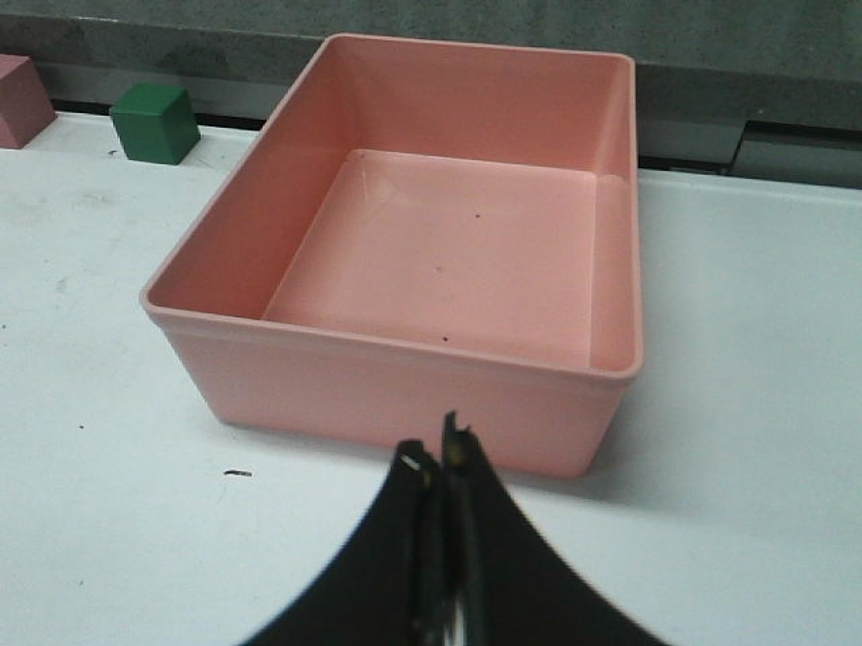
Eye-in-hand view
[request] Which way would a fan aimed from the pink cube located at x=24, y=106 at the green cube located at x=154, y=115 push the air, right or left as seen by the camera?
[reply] right
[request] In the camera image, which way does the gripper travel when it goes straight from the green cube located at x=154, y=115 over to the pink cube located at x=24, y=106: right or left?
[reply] left
